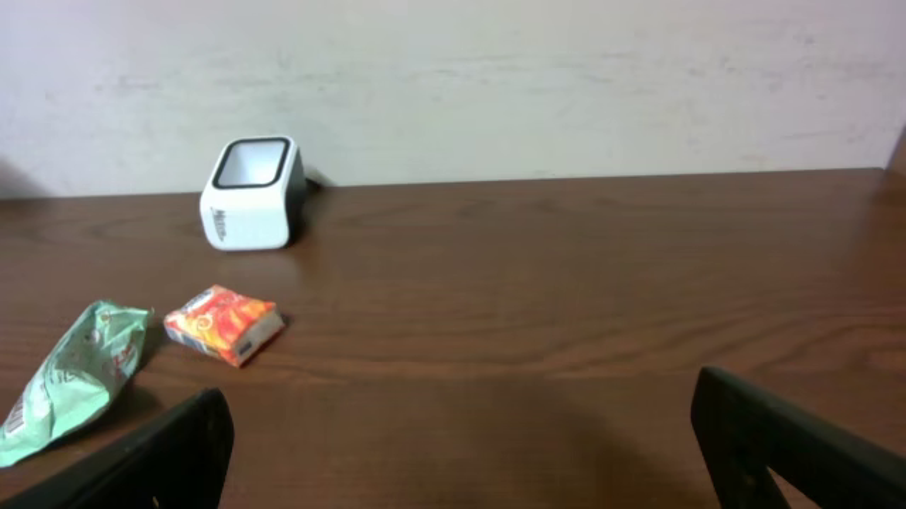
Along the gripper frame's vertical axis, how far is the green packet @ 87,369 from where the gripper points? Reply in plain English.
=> In the gripper frame, the vertical correction needed to align with the green packet @ 87,369 is 11.8 centimeters down.
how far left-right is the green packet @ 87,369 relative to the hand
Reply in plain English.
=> In the left-right direction, the green packet @ 87,369 is displaced from the claw by 23.2 centimeters to the left.
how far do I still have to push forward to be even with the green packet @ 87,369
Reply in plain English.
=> The forward distance from the fingertips along the gripper's axis to the green packet @ 87,369 is 16.0 centimeters.
